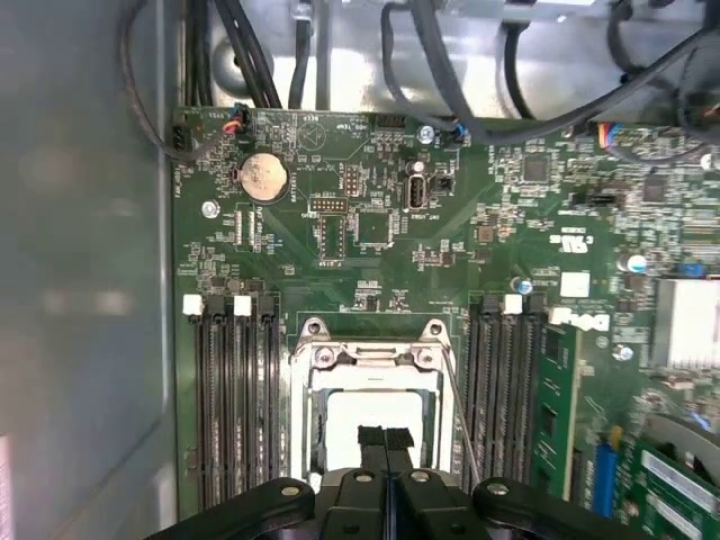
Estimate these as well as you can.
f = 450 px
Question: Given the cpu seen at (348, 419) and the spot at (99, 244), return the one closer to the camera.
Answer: spot at (99, 244)

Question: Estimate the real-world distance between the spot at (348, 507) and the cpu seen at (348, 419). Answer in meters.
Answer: 0.104

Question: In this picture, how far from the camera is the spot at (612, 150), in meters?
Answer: 0.191

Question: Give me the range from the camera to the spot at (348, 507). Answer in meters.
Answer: 0.099

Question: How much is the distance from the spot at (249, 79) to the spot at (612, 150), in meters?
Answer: 0.165

